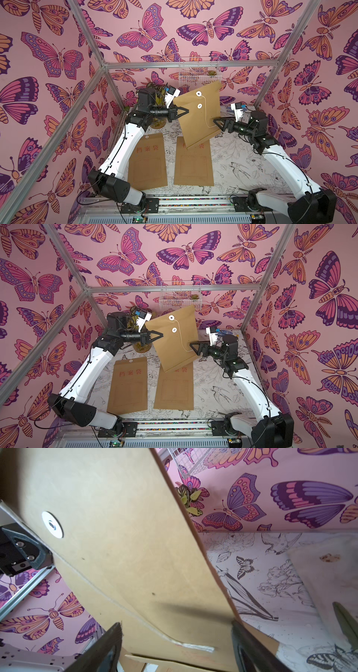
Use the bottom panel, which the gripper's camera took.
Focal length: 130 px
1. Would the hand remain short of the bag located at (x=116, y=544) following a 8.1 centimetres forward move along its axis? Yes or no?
no
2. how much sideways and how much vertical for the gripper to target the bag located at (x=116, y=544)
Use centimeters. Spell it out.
left by five centimetres, up by five centimetres
